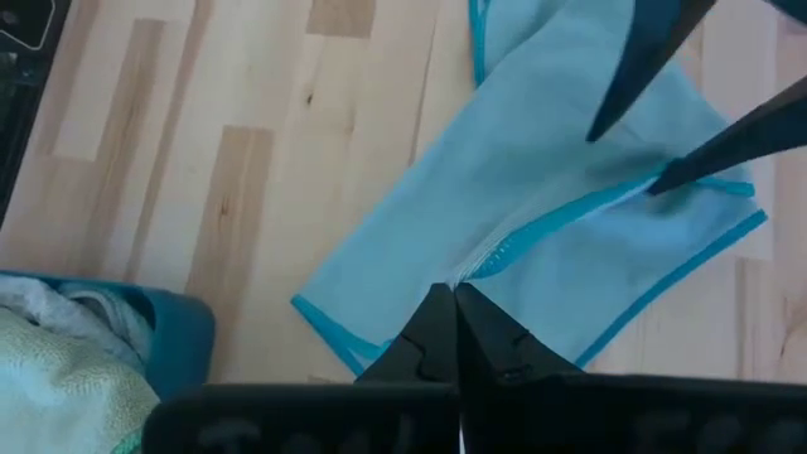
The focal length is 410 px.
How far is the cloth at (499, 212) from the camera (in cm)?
25.7
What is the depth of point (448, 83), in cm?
27.1
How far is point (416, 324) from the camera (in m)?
0.08
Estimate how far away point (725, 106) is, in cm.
25.5
